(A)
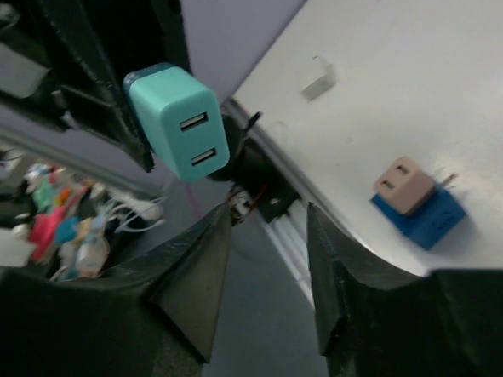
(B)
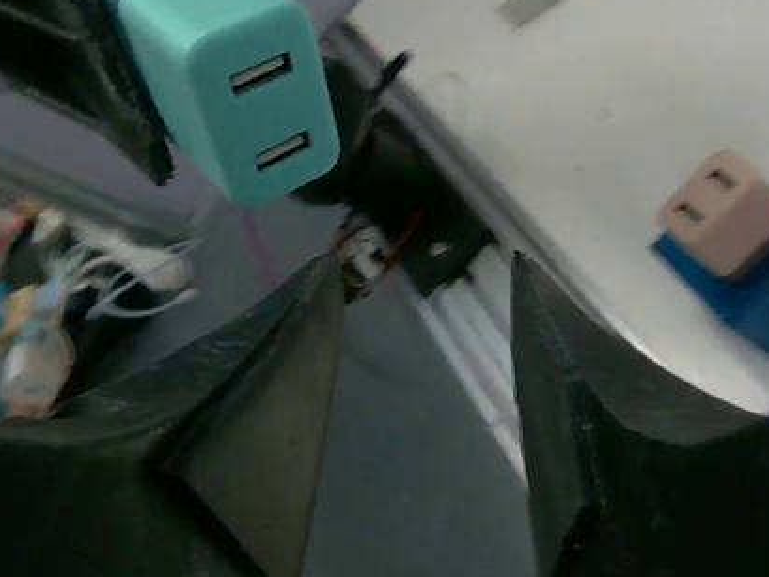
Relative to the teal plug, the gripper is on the right.
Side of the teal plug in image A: left.
